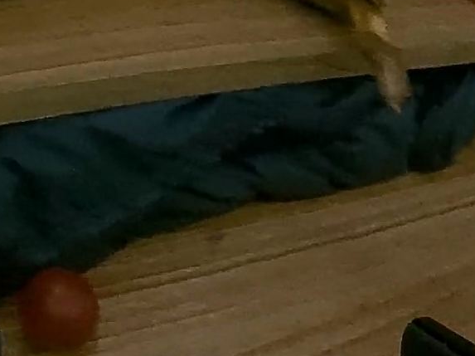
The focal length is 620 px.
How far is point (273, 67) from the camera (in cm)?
21.2
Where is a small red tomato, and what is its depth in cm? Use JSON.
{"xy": [58, 307], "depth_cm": 18.0}
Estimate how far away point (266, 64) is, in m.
0.211
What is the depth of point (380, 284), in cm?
22.1
